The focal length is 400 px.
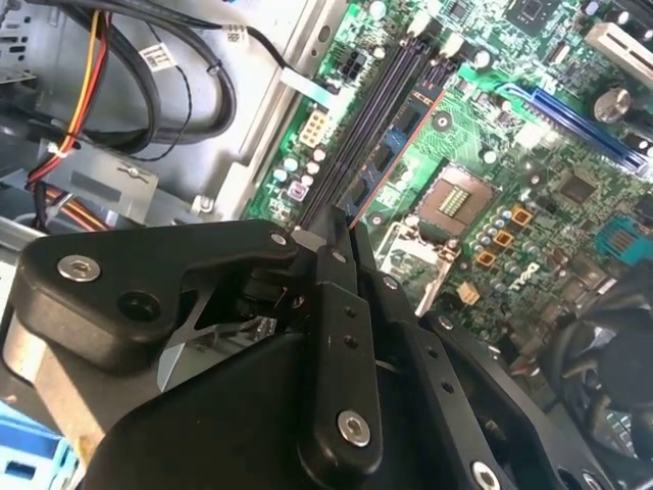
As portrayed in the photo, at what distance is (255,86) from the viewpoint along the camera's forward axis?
246 mm

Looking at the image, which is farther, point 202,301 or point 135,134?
point 135,134

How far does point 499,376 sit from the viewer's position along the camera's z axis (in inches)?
3.95

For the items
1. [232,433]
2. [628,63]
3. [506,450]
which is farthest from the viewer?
[628,63]

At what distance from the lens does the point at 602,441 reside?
210 millimetres

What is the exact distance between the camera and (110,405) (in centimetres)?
6.1

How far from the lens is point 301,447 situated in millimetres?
62

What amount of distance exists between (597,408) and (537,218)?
121 mm

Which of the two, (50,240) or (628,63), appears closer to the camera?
(50,240)

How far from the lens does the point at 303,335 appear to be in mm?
90

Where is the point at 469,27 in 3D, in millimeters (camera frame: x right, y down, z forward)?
(79, -119, 219)

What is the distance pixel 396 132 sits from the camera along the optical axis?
0.513 feet

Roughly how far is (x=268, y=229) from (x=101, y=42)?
15.2cm

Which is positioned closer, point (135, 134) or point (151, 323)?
point (151, 323)

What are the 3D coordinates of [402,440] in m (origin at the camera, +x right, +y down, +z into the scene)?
(0.014, 0.035, 0.071)

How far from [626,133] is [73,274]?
28.9 centimetres

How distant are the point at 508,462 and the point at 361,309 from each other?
0.045 m

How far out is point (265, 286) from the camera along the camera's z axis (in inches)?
4.26

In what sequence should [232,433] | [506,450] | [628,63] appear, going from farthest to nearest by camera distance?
[628,63], [506,450], [232,433]

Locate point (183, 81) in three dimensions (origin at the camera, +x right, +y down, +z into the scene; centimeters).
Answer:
(-8.6, -9.8, 24.2)

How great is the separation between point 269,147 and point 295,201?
0.038 m

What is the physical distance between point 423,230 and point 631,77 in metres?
0.147

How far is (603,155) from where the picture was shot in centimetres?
25.3
